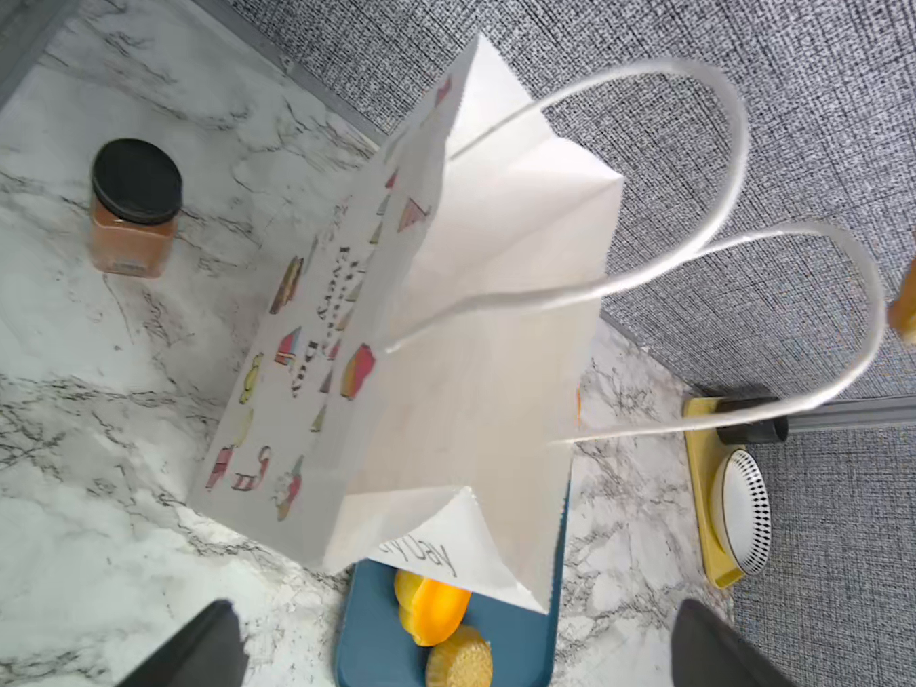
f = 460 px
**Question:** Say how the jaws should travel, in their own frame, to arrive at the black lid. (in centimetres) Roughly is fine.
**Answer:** 17 centimeters left, then 6 centimeters up, then 21 centimeters forward.

